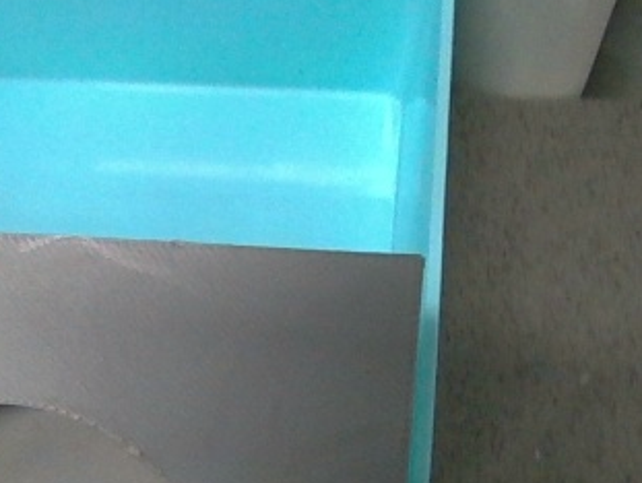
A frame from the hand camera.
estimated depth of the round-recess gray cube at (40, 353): 8.5 centimetres
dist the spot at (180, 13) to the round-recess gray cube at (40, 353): 32.3 centimetres
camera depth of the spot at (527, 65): 40.8 centimetres
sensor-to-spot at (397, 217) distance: 36.3 centimetres
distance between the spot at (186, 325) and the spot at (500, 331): 28.5 centimetres
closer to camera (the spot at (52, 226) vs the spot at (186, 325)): the spot at (186, 325)
